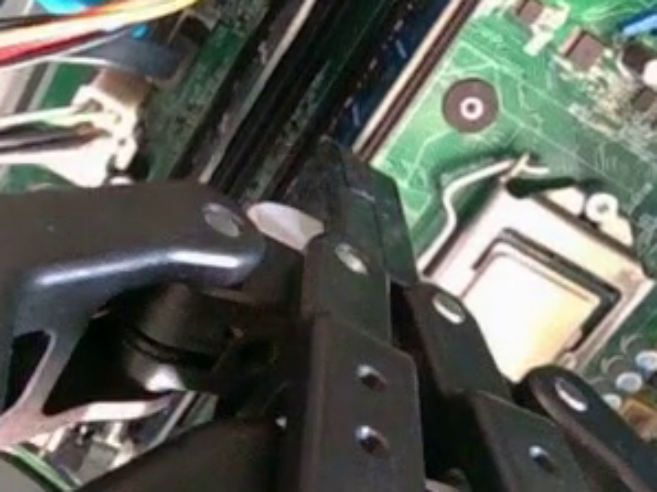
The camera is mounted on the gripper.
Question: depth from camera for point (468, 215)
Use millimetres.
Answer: 201 millimetres

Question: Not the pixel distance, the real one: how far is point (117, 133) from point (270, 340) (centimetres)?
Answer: 7.2 centimetres

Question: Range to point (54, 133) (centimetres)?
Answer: 15.4 centimetres

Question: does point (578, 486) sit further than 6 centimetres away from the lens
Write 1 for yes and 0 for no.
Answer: 1

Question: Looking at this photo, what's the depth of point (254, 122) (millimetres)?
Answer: 181 millimetres

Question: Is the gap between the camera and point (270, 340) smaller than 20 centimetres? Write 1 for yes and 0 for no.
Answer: 1

